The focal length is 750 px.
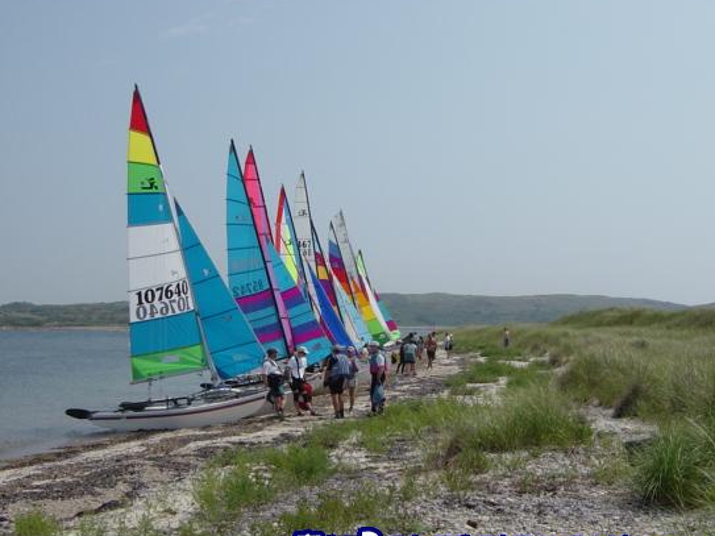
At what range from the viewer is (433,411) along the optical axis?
42.7 feet

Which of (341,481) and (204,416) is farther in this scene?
(204,416)

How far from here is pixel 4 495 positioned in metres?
9.68

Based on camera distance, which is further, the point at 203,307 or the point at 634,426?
the point at 203,307

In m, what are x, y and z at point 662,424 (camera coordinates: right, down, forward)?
(3.99, 2.05, 9.73)

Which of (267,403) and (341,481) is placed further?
(267,403)

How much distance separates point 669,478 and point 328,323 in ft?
67.5

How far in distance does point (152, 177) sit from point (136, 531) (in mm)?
11714

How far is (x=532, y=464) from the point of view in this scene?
29.0ft

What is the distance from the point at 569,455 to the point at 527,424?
2.90 feet

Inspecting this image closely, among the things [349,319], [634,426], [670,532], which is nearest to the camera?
[670,532]

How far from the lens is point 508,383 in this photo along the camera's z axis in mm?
18454

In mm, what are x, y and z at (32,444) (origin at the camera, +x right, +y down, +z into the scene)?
(-7618, 4136, 17909)

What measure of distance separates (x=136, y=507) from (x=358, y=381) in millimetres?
20392

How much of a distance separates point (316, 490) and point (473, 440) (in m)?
2.32

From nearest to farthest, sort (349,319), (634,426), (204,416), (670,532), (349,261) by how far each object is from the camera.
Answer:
(670,532), (634,426), (204,416), (349,319), (349,261)

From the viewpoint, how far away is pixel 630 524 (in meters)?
6.31

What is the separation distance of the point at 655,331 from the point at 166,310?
1144 inches

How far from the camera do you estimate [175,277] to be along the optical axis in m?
17.5

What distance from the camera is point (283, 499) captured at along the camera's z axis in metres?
7.99

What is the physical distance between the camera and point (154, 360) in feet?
56.7

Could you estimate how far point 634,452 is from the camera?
328 inches

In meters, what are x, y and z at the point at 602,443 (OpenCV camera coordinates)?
(3.09, 2.21, 9.44)
